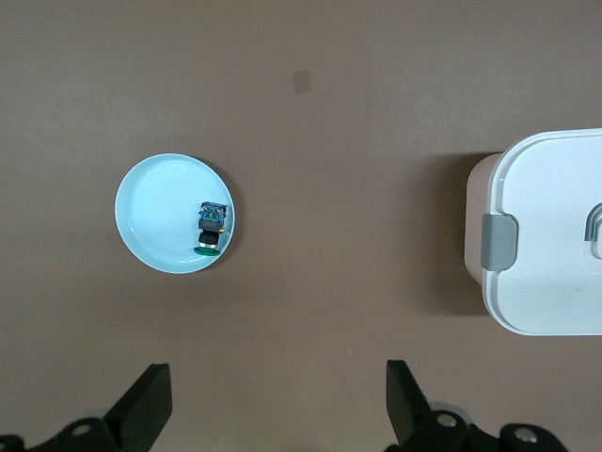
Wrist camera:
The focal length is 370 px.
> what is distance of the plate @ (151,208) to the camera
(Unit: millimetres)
565 mm
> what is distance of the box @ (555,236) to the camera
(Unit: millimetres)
404 mm
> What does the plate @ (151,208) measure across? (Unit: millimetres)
183 mm
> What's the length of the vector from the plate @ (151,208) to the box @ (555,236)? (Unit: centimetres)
54.3 cm
